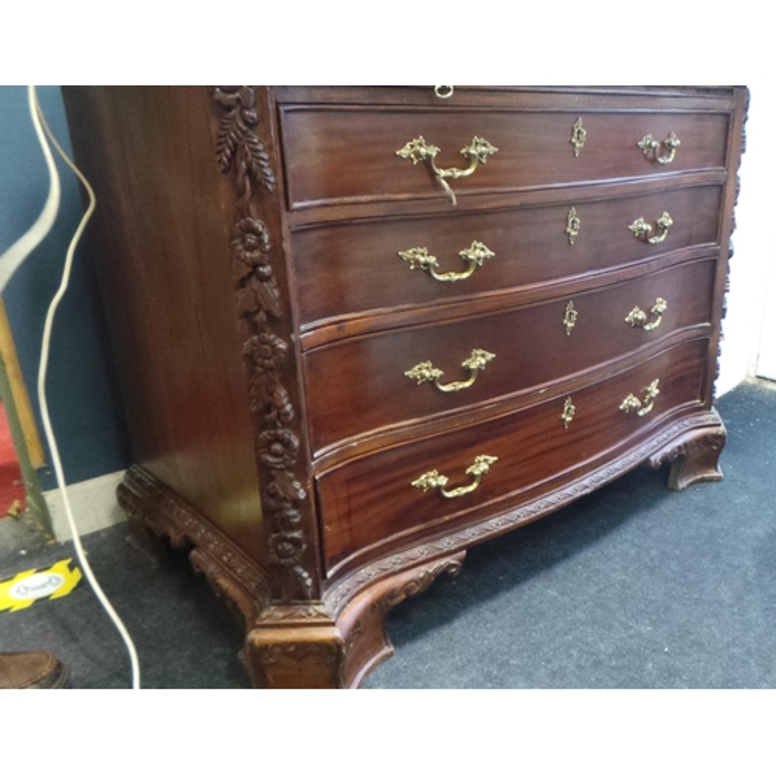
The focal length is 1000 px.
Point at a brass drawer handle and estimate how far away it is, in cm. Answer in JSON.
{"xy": [430, 152], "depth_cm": 141.9}
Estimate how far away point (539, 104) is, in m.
1.52
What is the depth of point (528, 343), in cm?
165.6
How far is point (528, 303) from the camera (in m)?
1.62
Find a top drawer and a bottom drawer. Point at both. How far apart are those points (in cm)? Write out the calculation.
Top drawer: at (517, 162), depth ≈ 153.1 cm
Bottom drawer: at (497, 455), depth ≈ 168.3 cm
Gap in the image plane ≈ 45.9 cm
Depth gap = 168.3 - 153.1 = 15.2 cm
Distance = √(gap in the image plane² + depth gap²) = √(45.9² + 15.2²) = 48.4 cm
